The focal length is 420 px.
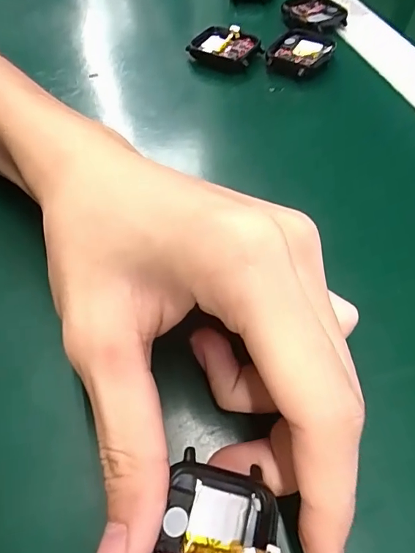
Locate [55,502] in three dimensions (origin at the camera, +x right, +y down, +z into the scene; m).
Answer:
(-0.051, 0.075, 0.141)

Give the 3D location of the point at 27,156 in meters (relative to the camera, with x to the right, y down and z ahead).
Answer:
(-0.070, -0.047, 0.159)

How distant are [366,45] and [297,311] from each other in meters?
0.30

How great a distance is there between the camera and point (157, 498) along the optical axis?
0.11m

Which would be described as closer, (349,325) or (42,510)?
(42,510)

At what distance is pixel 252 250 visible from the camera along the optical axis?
0.349 ft

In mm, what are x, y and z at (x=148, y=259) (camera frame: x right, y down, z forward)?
(-17, -5, 123)

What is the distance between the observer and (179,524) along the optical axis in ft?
0.39

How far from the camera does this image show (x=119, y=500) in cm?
11.2

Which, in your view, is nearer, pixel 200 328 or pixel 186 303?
pixel 186 303

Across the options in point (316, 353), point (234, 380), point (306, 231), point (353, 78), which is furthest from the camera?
point (353, 78)

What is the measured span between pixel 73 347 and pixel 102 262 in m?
0.03

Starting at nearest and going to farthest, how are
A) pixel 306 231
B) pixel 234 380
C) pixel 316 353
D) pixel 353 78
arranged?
pixel 316 353 → pixel 306 231 → pixel 234 380 → pixel 353 78

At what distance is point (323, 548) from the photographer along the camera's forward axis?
113 millimetres

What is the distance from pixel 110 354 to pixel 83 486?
54mm

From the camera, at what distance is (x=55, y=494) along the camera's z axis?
143 millimetres

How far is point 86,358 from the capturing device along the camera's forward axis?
0.403ft

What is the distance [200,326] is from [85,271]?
4.8cm

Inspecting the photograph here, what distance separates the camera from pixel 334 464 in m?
0.11

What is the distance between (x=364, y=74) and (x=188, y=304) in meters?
0.24

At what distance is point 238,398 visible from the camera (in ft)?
0.49

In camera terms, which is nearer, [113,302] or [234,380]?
[113,302]

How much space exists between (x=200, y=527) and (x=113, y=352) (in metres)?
0.06
